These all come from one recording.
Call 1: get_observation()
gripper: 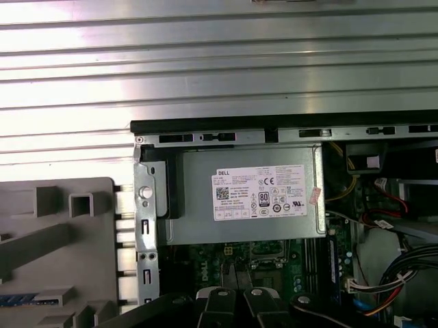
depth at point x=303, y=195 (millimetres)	226
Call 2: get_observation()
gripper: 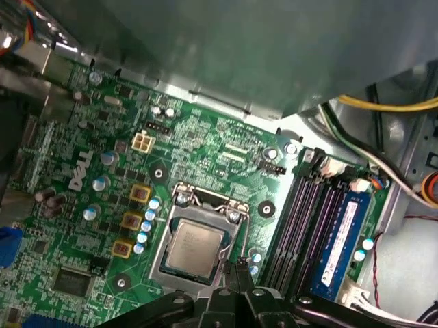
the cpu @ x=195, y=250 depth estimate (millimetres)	172
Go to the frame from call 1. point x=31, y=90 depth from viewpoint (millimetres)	381
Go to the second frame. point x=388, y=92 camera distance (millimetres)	200
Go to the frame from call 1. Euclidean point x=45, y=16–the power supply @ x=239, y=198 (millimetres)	394
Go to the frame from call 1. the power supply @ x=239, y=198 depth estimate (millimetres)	224
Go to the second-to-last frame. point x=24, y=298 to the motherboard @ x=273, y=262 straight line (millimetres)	333
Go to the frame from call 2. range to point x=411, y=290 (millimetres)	211
